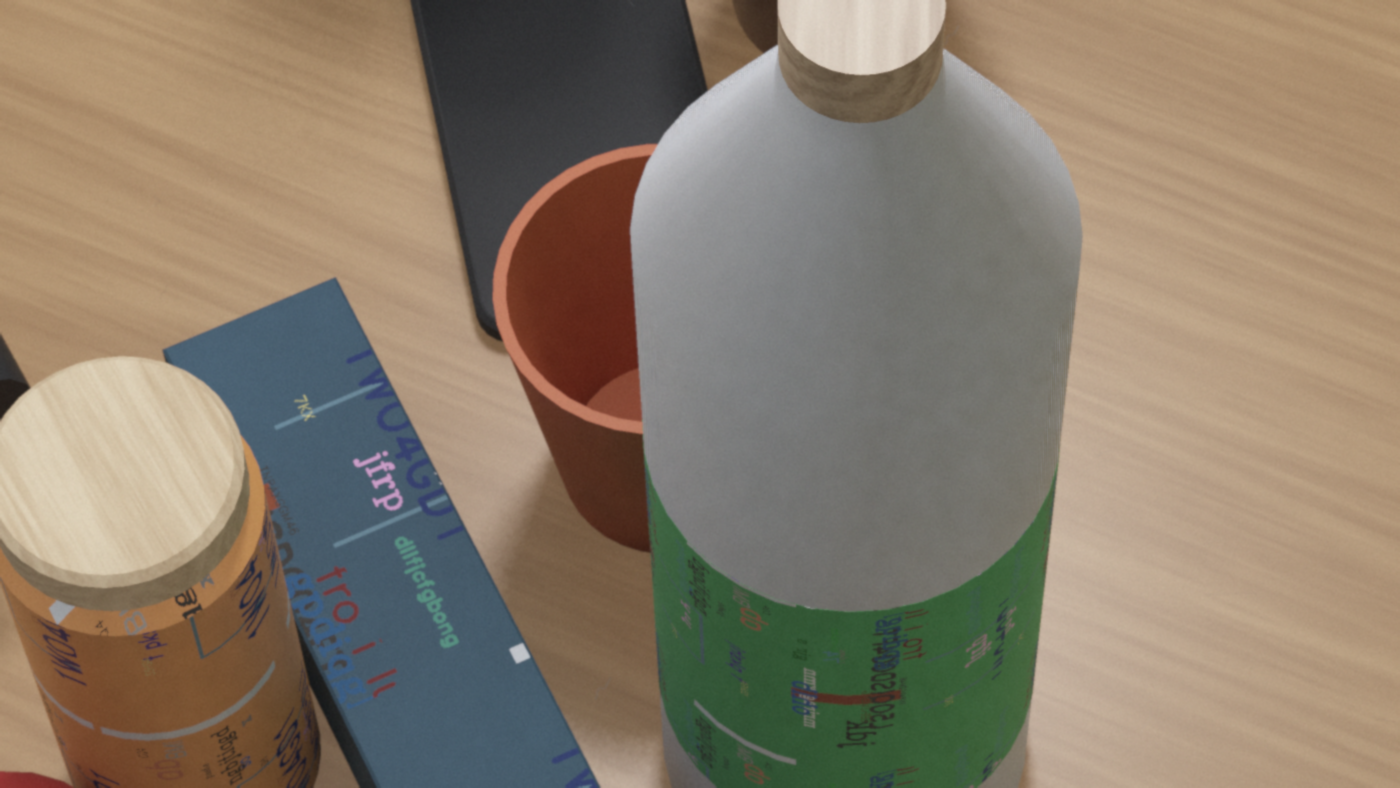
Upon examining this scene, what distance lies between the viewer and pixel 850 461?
32.83 inches

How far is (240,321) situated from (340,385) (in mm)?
31

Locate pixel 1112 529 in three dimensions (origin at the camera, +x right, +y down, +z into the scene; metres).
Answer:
(0.102, 0.034, 1.073)

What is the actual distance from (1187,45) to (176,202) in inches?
10.55

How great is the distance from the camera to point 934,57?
777 millimetres

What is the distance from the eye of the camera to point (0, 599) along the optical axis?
1069 millimetres

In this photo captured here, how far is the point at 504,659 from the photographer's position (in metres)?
1.02

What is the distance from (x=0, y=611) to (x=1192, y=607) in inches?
11.52

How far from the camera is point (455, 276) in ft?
3.65

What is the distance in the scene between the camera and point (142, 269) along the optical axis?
111.5 centimetres

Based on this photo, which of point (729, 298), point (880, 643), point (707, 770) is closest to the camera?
point (729, 298)

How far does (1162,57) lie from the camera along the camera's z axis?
1.14 metres

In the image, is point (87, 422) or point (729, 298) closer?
point (729, 298)

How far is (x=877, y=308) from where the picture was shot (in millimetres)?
808

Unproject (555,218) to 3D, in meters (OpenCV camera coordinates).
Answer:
(-0.034, -0.042, 1.031)

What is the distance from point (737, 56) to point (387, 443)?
0.16 m

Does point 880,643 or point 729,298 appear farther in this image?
point 880,643
